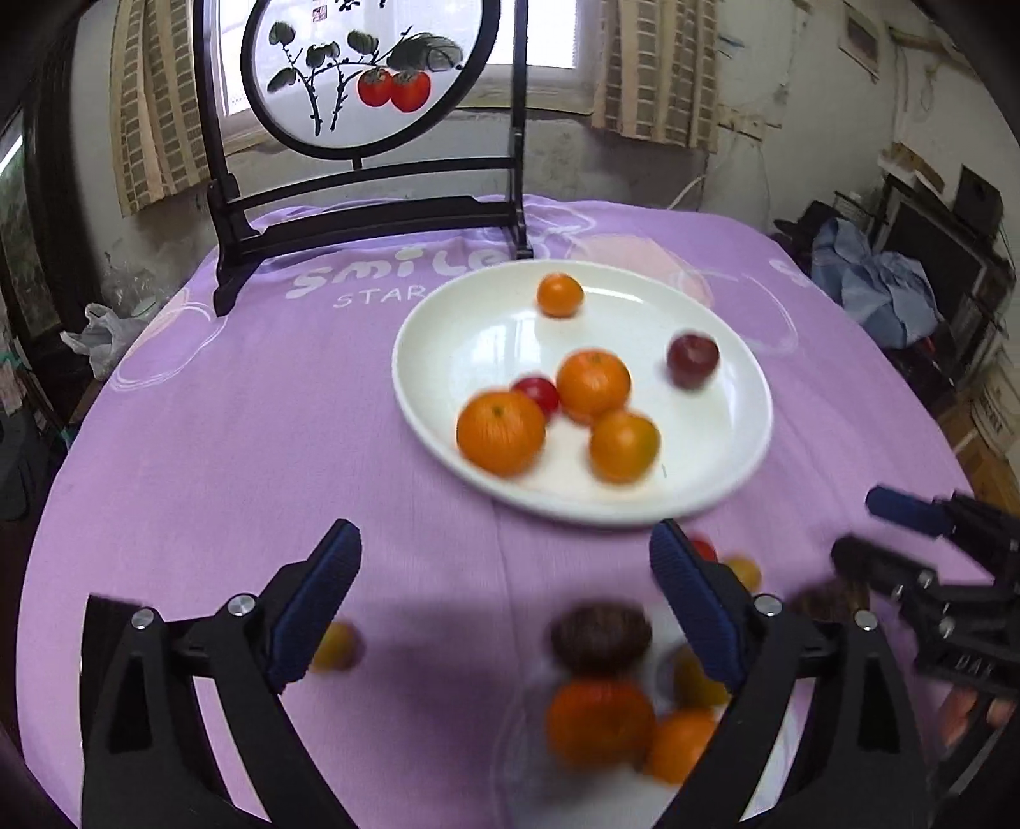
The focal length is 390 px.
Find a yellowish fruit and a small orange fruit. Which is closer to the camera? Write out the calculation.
Yellowish fruit: pixel (335, 646), depth: about 14.2 cm
Small orange fruit: pixel (560, 295), depth: about 29.9 cm
Compare the depths: 14.2 < 29.9
Answer: yellowish fruit
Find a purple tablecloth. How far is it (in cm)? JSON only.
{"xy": [255, 415], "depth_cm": 24.1}
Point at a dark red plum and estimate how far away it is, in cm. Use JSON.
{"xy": [693, 359], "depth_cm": 23.8}
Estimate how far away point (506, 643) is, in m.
0.16
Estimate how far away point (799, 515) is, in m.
0.20
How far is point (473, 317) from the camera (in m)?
0.30
